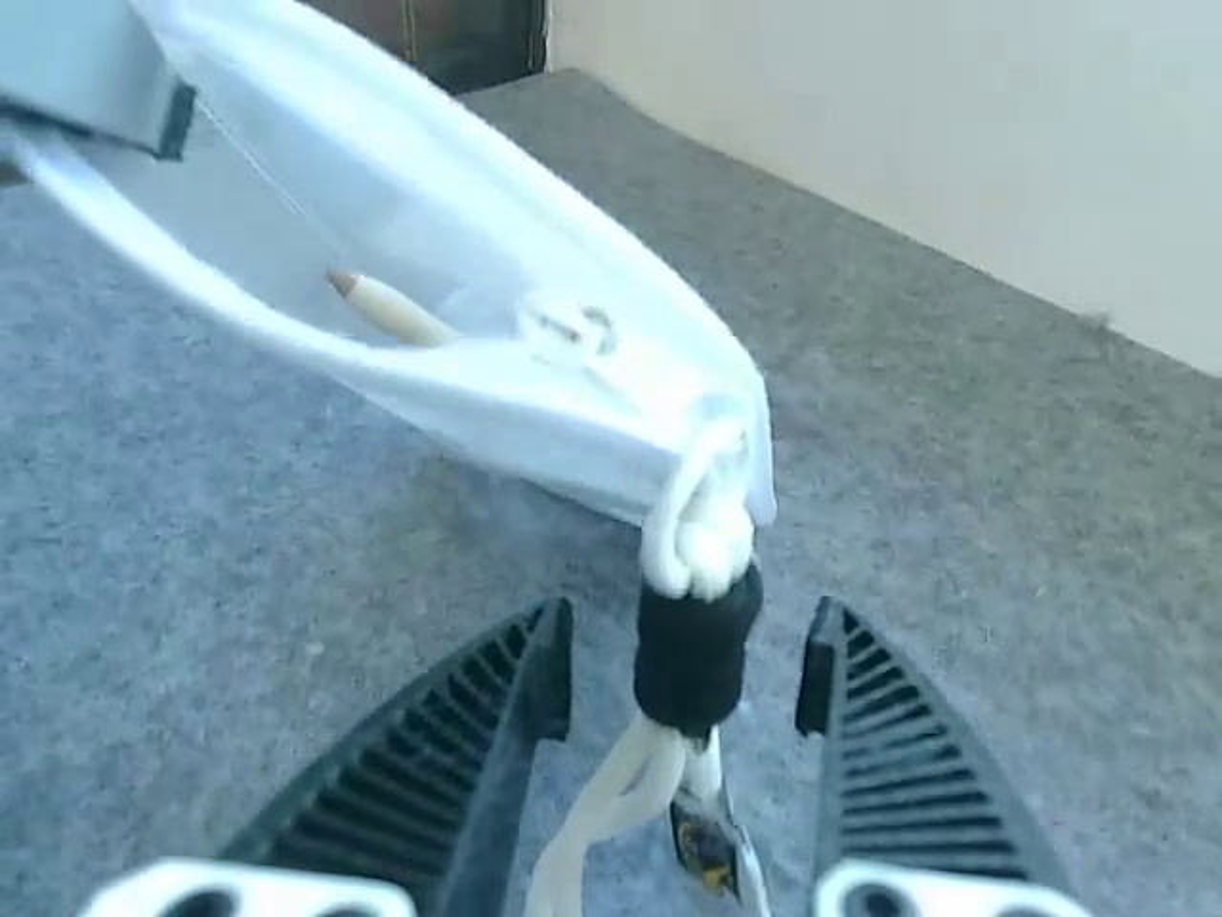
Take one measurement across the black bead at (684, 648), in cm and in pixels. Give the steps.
True size ~ 1.6 cm
Edges: (637, 645), (746, 652)
Size in the image = sqrt((746 - 637)**2 + (652 - 645)**2) = 109 px
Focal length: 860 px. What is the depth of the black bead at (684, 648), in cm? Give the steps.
Depth = focal length * true size / size in the image = 860 * 1.6 / 109 = 12.6 cm
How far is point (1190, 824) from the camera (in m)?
0.228
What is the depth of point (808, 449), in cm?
33.8
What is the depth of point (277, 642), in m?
0.258
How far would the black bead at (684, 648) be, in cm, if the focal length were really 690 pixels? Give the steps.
Depth = focal length * true size / size in the image = 690 * 1.6 / 109 = 10.1 cm
